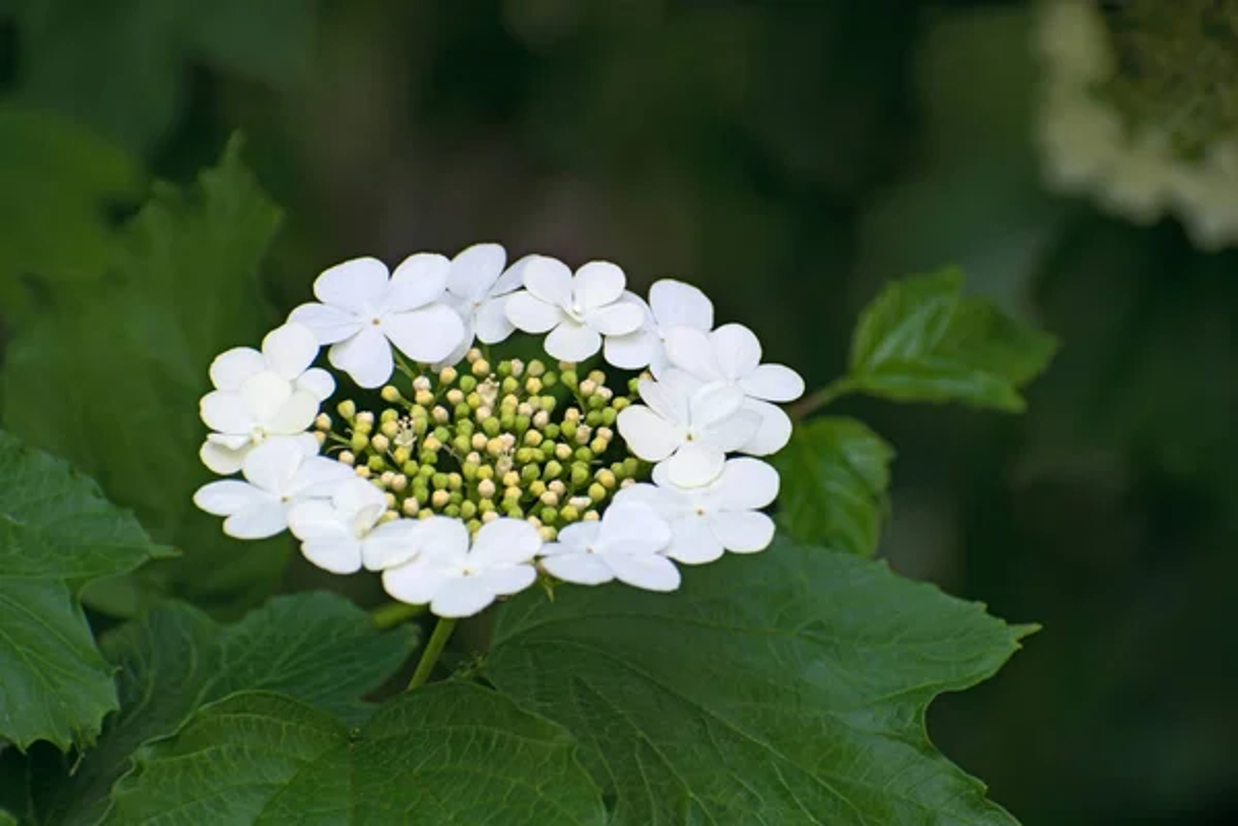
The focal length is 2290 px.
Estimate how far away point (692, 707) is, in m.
0.30
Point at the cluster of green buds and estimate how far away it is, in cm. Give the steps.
Pixel: (490, 445)
Endpoints: (320, 436), (646, 465)
Size in pixels = sqrt((646 - 320)**2 + (465 - 436)**2) = 327 px
True size ~ 4.3 cm
Distance from the camera = focal length * true size / size in pixels = 2290 * 4.3 / 327 = 30.1 cm
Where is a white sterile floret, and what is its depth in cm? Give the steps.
Pixel: (382, 314)
Endpoints: (289, 319), (454, 310)
Size in pixels = sqrt((454 - 289)**2 + (319 - 310)**2) = 165 px
True size ~ 2.2 cm
Distance from the camera = focal length * true size / size in pixels = 2290 * 2.2 / 165 = 30.5 cm
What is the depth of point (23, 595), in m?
0.29
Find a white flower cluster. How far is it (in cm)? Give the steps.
Pixel: (442, 331)
Endpoints: (203, 418), (789, 430)
Size in pixels = sqrt((789 - 203)**2 + (430 - 418)**2) = 586 px
True size ~ 7.5 cm
Distance from the camera = focal length * true size / size in pixels = 2290 * 7.5 / 586 = 29.3 cm
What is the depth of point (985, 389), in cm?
38.6
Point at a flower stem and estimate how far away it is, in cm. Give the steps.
Pixel: (432, 651)
Endpoints: (409, 690), (450, 618)
Size in pixels = sqrt((450 - 409)**2 + (690 - 618)**2) = 83 px
True size ~ 1.1 cm
Distance from the camera = focal length * true size / size in pixels = 2290 * 1.1 / 83 = 30.3 cm
